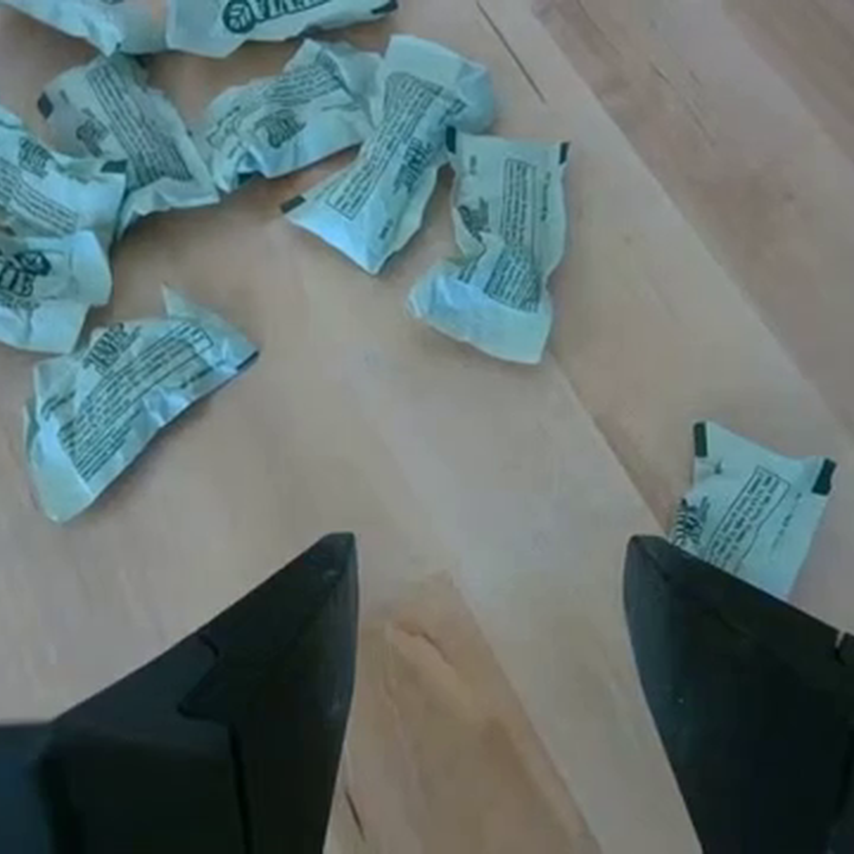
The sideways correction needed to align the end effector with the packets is 0.08 m to the left.
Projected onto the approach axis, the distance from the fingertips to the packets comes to 0.06 m.
